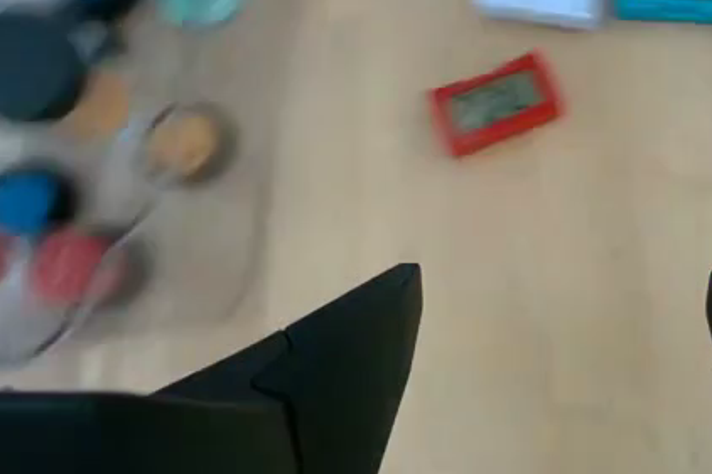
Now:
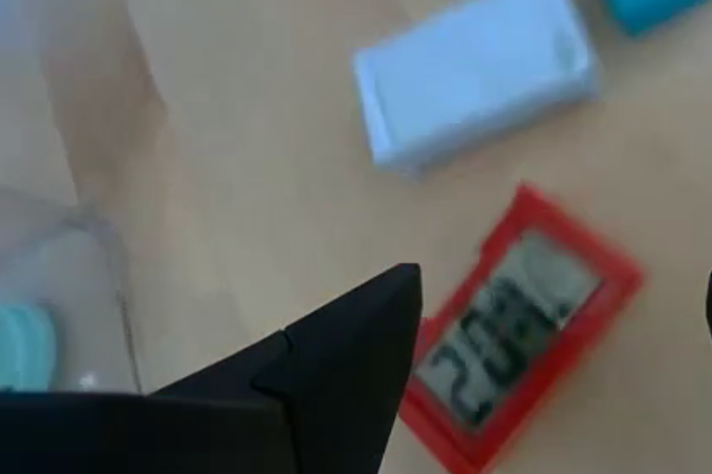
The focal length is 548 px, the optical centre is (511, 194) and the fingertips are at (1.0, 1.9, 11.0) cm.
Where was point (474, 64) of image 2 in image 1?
out of view
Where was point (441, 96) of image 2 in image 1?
out of view
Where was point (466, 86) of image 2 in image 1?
out of view
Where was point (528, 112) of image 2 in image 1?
[554, 22]
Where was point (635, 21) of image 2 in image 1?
[624, 13]
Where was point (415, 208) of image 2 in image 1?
[475, 35]
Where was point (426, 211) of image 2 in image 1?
[479, 39]
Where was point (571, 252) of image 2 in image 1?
[538, 87]
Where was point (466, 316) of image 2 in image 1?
[483, 89]
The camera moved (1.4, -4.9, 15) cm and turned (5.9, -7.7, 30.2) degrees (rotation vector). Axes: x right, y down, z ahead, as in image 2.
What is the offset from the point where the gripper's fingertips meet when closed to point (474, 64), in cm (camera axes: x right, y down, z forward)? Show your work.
Match in image 1: out of view, so can't triangulate
Depth by eye ≈ 14.0 cm
Right of the camera = (x - centre x) · depth / focal length = (474 - 511) · 14.0 / 548 = -0.9 cm
Down from the camera = (y - centre y) · depth / focal length = (64 - 194) · 14.0 / 548 = -3.3 cm
Offset = (right, down, depth) - fingertips = (-0.9, -3.3, 14.0) - (1.0, 1.9, 11.0) = (-1.9, -5.2, 3.0) cm
Between the fingers? no
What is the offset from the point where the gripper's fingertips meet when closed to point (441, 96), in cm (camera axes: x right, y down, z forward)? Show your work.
Match in image 1: out of view, so can't triangulate
Depth by eye ≈ 14.1 cm
Right of the camera = (x - centre x) · depth / focal length = (441 - 511) · 14.1 / 548 = -1.8 cm
Down from the camera = (y - centre y) · depth / focal length = (96 - 194) · 14.1 / 548 = -2.5 cm
Offset = (right, down, depth) - fingertips = (-1.8, -2.5, 14.1) - (1.0, 1.9, 11.0) = (-2.8, -4.4, 3.1) cm
Between the fingers? no
